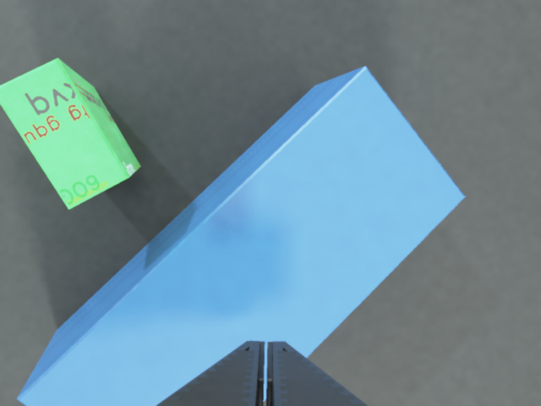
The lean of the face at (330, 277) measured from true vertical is 90 deg.
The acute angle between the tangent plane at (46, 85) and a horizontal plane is 0 deg.
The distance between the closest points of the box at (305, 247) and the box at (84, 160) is 0.03 meters.
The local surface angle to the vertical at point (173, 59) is 90 deg.
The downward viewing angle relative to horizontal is 75 deg.
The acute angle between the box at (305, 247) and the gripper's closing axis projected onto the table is 44 deg.
